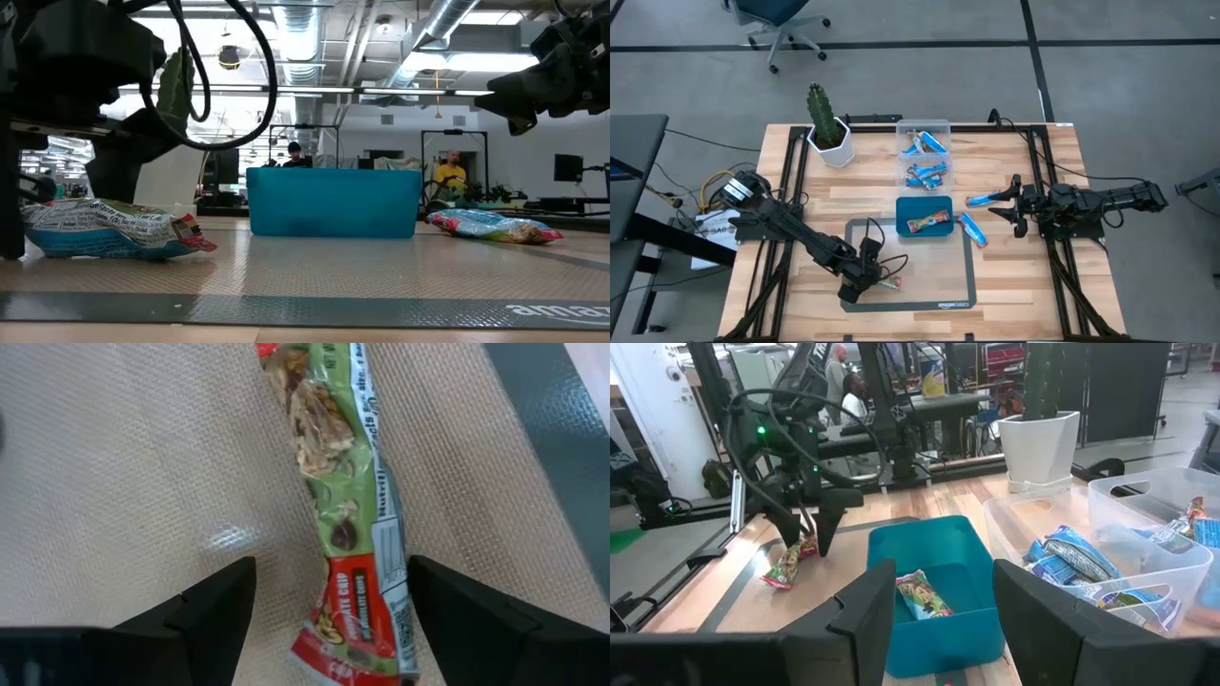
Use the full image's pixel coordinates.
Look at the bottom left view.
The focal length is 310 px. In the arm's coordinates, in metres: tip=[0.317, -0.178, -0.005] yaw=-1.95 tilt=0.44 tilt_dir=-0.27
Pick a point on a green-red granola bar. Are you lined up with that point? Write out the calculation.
Green-red granola bar: pixel (348, 505)
Where the gripper would land: (335, 571)
Offset right in the picture ~ 0.003 m
Offset up in the picture ~ 0.019 m
Picture right, in the arm's axes = (cos(yaw), sin(yaw)) = (cos(-1.95), sin(-1.95)) = (-0.370, -0.929)
Picture up, in the arm's axes = (-sin(yaw), cos(yaw)) = (0.929, -0.370)
Move = offset right * picture right + offset up * picture up = 0.003 * (-0.370, -0.929) + 0.019 * (0.929, -0.370) = (0.017, -0.010) m
Target = tip + move = (0.317, -0.178) + (0.017, -0.010) = (0.334, -0.188) m
Length of the move = sqrt(0.017**2 + (-0.010)**2) = 0.01972 m
Lined up (within 0.02 m)? 0.01972 < 0.02, so yes
